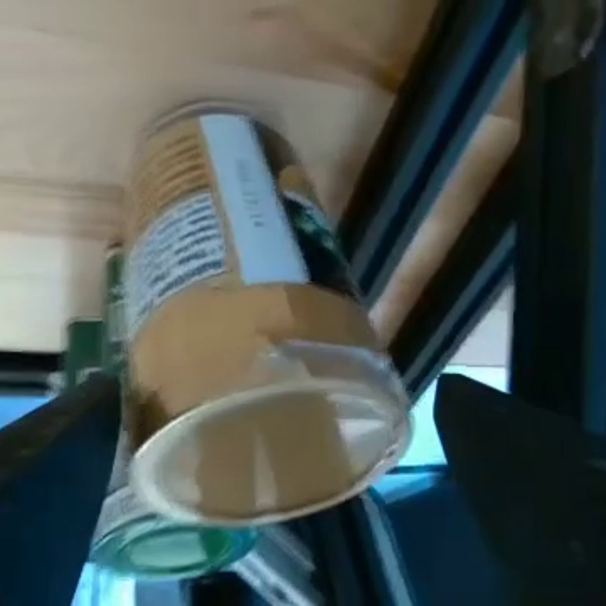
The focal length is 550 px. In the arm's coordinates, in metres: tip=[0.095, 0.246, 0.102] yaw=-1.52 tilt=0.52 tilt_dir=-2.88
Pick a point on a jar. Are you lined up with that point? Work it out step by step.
Jar: at (246, 320)
Going straight down, the gripper lands at: (288, 391)
Offset right in the image ≈ -0.006 m
Offset up in the image ≈ 0.010 m
Image right, in the arm's axes = (cos(yaw), sin(yaw)) = (cos(-1.52), sin(-1.52)) = (0.051, -0.999)
Image up, in the arm's axes = (-sin(yaw), cos(yaw)) = (0.999, 0.051)
Move = offset right · image right + offset up · image up = -0.006 · (0.051, -0.999) + 0.010 · (0.999, 0.051) = (0.010, 0.007) m
Goal = tip + move = (0.095, 0.246) + (0.010, 0.007) = (0.105, 0.253) m
Distance to move = √(0.010² + 0.007²) = 0.012 m
Lined up (within 0.02 m)? 0.012 < 0.02, so yes
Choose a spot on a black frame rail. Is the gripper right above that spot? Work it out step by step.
Black frame rail: at (574, 201)
Going straight down, the gripper lands at: (288, 391)
Offset right in the image ≈ 0.063 m
Offset up in the image ≈ 0.024 m
Image right, in the arm's axes = (cos(yaw), sin(yaw)) = (cos(-1.52), sin(-1.52)) = (0.051, -0.999)
Image up, in the arm's axes = (-sin(yaw), cos(yaw)) = (0.999, 0.051)
Move = offset right · image right + offset up · image up = 0.063 · (0.051, -0.999) + 0.024 · (0.999, 0.051) = (0.027, -0.062) m
Goal = tip + move = (0.095, 0.246) + (0.027, -0.062) = (0.122, 0.184) m
Distance to move = √(0.027² + (-0.062)²) = 0.068 m
Lined up (within 0.02 m)? 0.068 ≥ 0.02, so no
